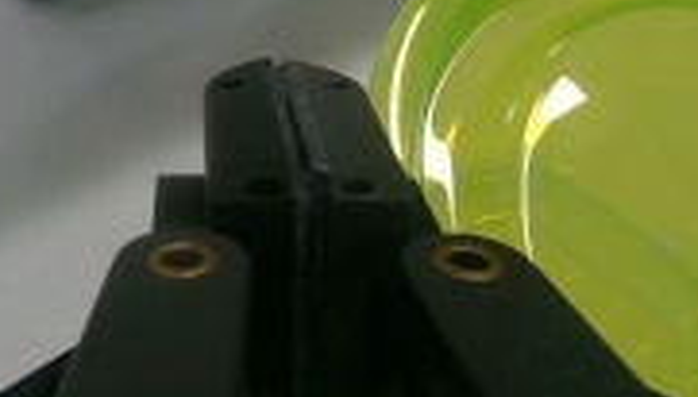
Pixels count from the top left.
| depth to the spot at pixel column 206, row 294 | 7 centimeters. |
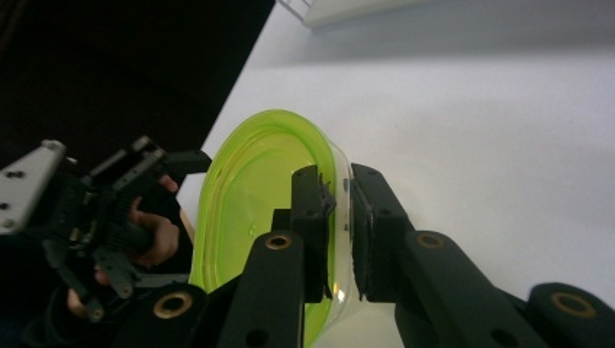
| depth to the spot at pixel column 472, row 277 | 6 centimeters. |
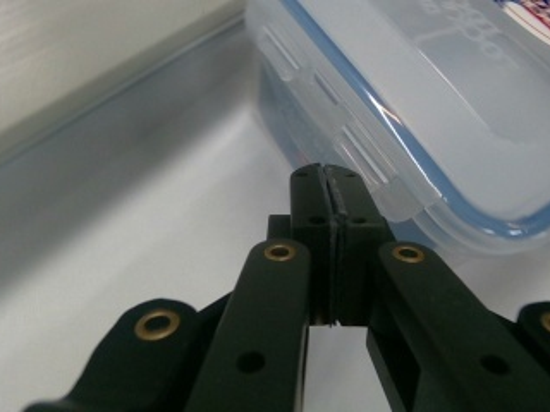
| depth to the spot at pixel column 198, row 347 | 6 centimeters. |
